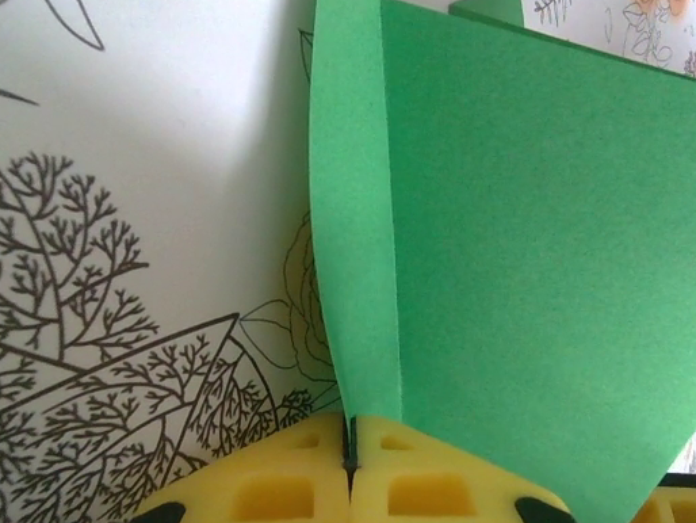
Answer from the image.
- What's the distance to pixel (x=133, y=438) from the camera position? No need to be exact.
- 7 centimeters
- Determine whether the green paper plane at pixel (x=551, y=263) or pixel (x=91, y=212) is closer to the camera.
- Pixel (x=91, y=212)
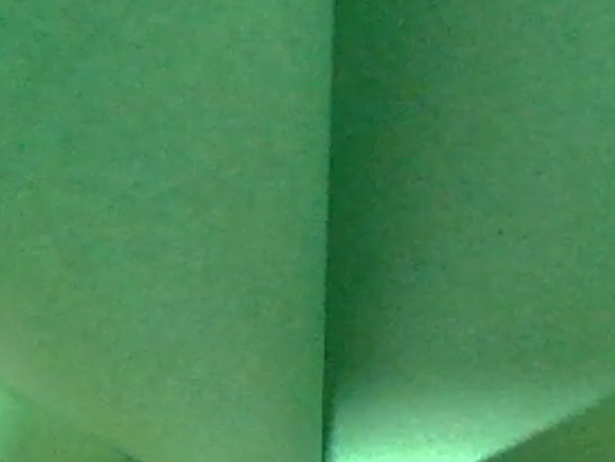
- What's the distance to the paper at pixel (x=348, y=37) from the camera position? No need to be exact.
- 7 centimeters
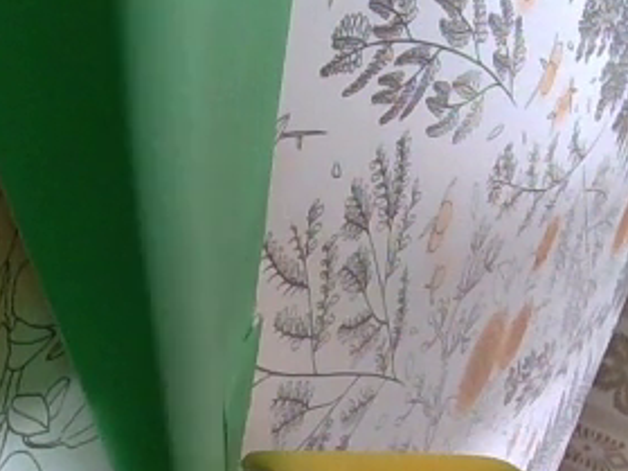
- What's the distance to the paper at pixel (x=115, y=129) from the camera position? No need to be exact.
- 9 centimeters
